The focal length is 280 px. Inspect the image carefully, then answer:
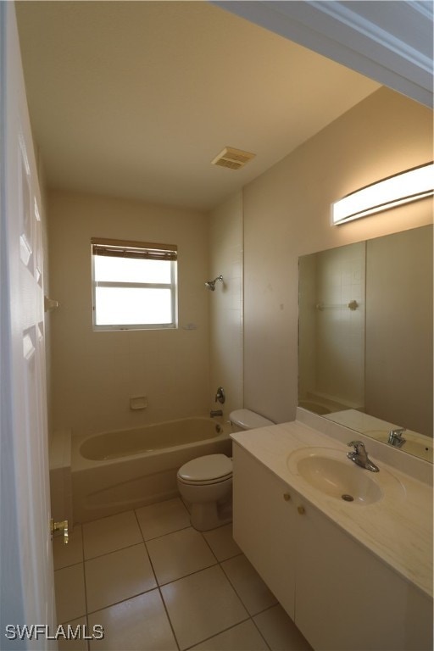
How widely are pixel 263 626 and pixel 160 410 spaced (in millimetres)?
1925

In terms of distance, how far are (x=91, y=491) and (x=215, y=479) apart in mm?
971

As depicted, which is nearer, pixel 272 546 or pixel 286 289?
pixel 272 546

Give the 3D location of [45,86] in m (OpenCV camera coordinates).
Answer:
(-0.83, -1.15, 1.37)

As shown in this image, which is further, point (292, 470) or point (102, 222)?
point (102, 222)

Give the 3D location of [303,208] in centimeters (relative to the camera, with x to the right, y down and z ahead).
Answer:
(57, -77, 186)

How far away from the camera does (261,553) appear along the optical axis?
1.40 metres

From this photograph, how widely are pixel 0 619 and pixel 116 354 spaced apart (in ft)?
8.53

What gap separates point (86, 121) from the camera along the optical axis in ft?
5.33

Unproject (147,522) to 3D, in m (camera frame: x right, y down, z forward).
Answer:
(-0.52, 1.47, 2.12)

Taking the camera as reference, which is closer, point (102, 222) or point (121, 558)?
point (121, 558)

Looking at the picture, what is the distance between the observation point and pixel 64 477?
2.03m

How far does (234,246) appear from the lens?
2680 mm

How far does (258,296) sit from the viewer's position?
235 centimetres

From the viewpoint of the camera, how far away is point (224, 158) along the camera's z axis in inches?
78.5

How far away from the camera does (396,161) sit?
1312 mm

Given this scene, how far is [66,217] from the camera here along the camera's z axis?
8.53 feet

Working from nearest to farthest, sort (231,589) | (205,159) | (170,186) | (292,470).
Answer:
(292,470), (231,589), (205,159), (170,186)

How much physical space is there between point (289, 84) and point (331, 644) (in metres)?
2.32

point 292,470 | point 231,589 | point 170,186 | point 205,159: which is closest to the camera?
point 292,470

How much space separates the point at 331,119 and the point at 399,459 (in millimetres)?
1807

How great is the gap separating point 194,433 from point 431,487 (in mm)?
2317

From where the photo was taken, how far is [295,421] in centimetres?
188
